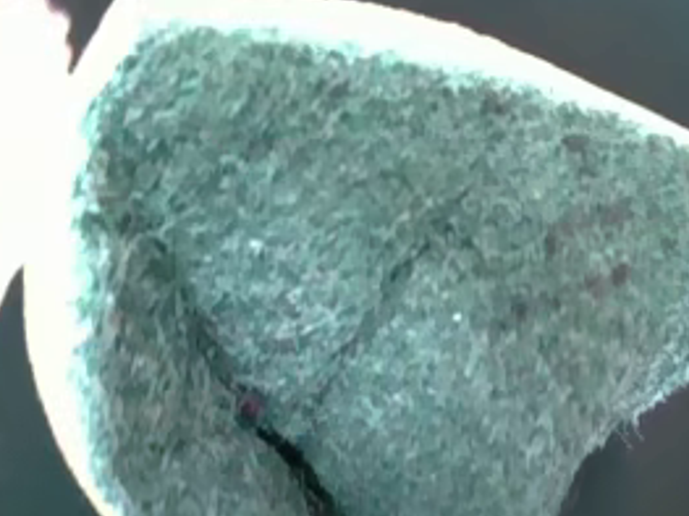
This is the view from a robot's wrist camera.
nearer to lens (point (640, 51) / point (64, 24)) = Point (64, 24)
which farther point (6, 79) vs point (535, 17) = Point (535, 17)
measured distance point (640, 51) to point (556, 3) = 1.6 cm
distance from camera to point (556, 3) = 13.6 cm
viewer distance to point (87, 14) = 11.8 cm
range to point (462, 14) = 13.2 cm
